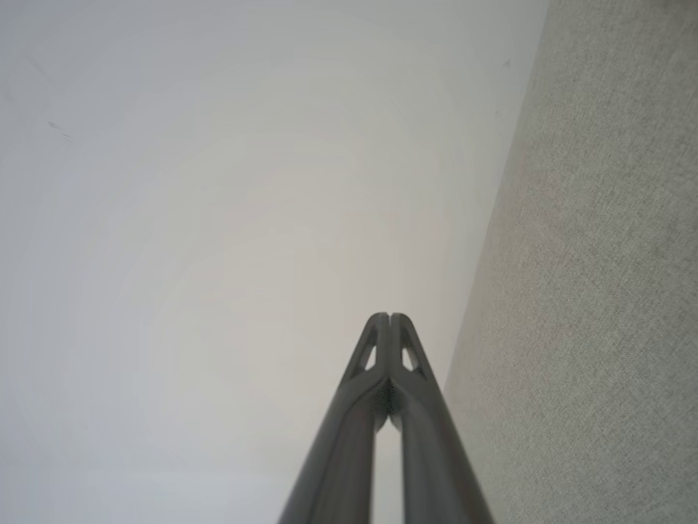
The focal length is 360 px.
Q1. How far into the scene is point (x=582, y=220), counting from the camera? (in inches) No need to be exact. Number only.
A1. 8

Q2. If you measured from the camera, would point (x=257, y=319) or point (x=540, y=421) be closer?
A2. point (x=540, y=421)

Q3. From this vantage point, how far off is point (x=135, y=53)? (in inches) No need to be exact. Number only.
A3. 20

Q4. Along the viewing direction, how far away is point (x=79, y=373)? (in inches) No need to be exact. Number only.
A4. 27

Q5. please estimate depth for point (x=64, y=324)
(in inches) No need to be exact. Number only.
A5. 26

